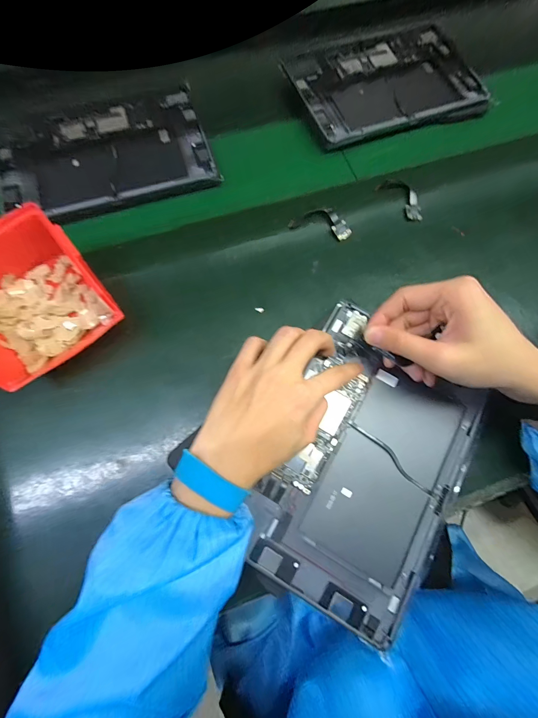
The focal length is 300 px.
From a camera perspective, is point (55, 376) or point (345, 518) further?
point (55, 376)

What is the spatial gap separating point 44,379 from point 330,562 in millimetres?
324

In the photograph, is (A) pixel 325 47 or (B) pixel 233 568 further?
(A) pixel 325 47

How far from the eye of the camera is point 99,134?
38.3cm

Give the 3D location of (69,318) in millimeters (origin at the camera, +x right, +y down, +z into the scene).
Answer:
(-211, -43, 317)

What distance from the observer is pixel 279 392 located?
0.234 m

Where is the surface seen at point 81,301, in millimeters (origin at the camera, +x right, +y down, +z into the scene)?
(-203, -62, 323)

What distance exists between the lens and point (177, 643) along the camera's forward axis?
197 millimetres

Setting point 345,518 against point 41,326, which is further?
point 41,326

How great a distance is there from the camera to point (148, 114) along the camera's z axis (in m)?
0.395

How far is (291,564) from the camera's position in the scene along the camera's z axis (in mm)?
251

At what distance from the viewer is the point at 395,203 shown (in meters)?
0.375

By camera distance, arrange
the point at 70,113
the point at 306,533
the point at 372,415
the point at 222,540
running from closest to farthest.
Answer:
the point at 222,540 → the point at 306,533 → the point at 372,415 → the point at 70,113

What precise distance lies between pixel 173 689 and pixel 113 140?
0.552 m

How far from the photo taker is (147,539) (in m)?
0.200

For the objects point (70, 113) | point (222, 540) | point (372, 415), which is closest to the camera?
point (222, 540)

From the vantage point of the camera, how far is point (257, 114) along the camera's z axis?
467mm

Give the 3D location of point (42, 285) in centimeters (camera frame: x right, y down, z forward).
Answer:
(-24.4, -7.9, 32.1)

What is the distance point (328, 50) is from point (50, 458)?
632 millimetres

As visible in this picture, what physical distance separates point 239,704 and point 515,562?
92.3 centimetres

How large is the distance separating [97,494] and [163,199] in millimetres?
334

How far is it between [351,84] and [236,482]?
0.546 meters

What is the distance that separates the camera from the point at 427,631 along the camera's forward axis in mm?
255
